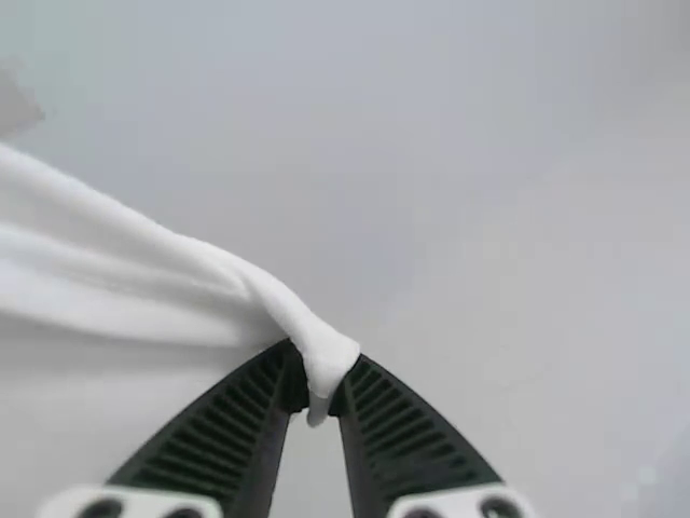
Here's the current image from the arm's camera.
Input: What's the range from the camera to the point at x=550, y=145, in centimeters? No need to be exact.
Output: 39 cm
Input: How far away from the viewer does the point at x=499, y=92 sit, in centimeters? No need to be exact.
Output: 38 cm
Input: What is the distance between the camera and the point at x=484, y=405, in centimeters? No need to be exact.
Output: 36 cm
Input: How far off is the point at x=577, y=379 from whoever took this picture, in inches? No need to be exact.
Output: 15 in
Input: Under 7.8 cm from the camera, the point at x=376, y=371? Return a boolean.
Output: False
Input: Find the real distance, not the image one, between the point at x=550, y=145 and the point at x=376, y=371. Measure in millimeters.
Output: 332 mm
